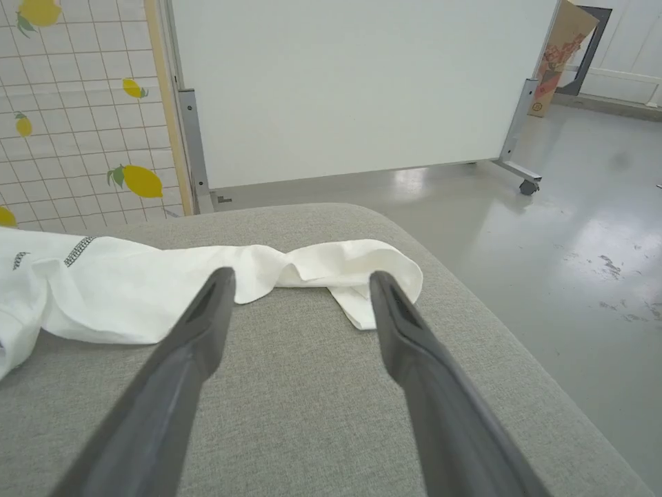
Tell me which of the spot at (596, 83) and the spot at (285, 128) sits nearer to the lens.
spot at (285, 128)
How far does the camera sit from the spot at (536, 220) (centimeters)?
113.4
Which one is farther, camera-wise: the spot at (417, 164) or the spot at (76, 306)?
spot at (417, 164)
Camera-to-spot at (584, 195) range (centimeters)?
128.9
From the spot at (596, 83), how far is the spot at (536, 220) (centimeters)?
194.3
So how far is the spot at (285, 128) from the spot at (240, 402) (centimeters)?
90.8
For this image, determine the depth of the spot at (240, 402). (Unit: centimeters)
19.7
